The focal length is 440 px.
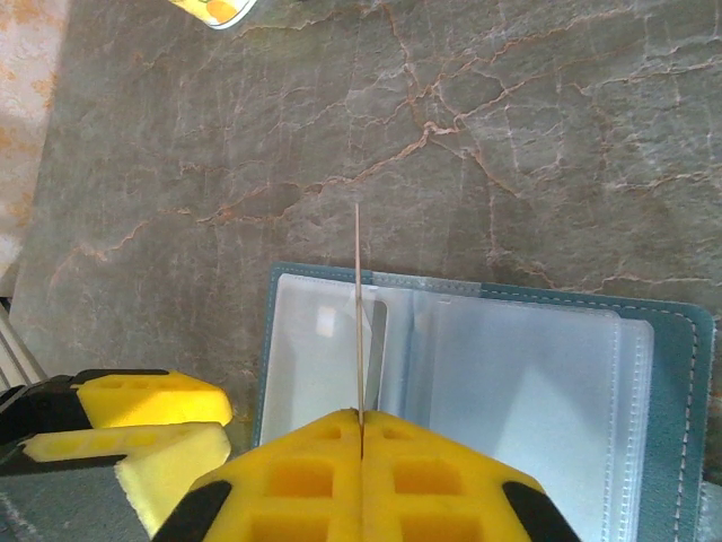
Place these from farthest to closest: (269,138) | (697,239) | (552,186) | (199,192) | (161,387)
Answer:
(199,192)
(269,138)
(161,387)
(552,186)
(697,239)

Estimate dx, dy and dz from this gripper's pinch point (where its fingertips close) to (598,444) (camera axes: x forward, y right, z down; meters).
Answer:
(0.019, 0.059, 0.010)

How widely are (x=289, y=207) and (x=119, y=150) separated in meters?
0.20

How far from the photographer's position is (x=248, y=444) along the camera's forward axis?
0.680ft

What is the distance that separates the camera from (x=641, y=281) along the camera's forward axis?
117mm

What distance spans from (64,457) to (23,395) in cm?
6.8

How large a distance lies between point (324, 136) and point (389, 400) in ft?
0.38

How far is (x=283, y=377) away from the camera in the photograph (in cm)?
17.9

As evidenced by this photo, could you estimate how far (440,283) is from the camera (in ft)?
0.50

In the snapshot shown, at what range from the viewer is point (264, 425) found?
0.601 feet

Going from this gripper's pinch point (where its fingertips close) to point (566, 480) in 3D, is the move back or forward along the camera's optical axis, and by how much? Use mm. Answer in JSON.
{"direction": "forward", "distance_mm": 22}

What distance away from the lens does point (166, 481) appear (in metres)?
0.15

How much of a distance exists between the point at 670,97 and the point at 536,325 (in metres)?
0.07

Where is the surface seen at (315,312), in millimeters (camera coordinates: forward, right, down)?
(170, -19, 17)

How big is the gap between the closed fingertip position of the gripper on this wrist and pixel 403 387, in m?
0.05

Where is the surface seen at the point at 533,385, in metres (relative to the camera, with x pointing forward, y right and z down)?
(0.123, 0.047, 0.033)

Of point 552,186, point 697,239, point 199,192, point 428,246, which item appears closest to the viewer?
point 697,239

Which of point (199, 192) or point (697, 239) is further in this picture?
point (199, 192)

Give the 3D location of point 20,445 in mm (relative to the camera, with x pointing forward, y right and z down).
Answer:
(144, -114, 59)

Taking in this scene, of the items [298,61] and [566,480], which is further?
[298,61]

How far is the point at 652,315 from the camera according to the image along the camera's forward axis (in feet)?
0.36

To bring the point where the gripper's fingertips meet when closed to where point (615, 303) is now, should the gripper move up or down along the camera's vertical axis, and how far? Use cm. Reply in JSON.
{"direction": "up", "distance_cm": 2.6}

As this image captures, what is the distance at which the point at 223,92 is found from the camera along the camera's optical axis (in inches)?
9.73

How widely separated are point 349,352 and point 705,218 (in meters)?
0.11

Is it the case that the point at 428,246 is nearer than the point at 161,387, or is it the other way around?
the point at 428,246

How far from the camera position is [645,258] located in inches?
4.59

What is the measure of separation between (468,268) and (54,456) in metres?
0.15
